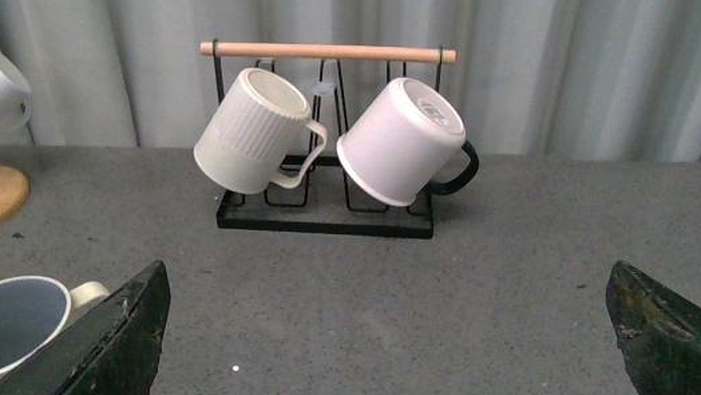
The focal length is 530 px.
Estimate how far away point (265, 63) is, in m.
0.560
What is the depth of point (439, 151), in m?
0.462
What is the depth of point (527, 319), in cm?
45.0
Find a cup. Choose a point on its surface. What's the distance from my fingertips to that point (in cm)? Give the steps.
Where the fingertips would meet: at (375, 274), depth ≈ 10.0 cm
Cup: at (242, 147), depth ≈ 48.3 cm
Ahead = object depth − fingertip depth = 48.3 − 10.0 = 38.3 cm
Right of the fingertips ≈ -9.0 cm
Down from the fingertips ≈ -2.9 cm
Straight-line distance = √(ahead² + right² + down²) = √(38.3² + (-9.0)² + (-2.9)²) = 39.4 cm
